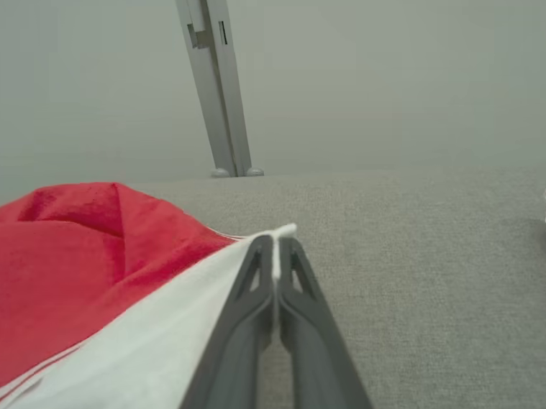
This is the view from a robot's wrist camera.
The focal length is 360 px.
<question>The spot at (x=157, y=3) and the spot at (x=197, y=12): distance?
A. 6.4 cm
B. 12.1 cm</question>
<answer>A.</answer>
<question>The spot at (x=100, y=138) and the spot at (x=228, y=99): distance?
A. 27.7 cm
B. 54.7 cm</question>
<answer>A.</answer>
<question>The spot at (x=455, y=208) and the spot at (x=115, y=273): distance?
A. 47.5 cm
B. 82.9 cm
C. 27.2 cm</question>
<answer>C.</answer>
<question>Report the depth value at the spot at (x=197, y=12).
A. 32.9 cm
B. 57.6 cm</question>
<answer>B.</answer>
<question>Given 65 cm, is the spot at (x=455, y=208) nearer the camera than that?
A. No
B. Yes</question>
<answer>B.</answer>
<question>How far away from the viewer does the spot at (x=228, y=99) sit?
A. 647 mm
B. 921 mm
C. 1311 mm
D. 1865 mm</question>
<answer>A.</answer>
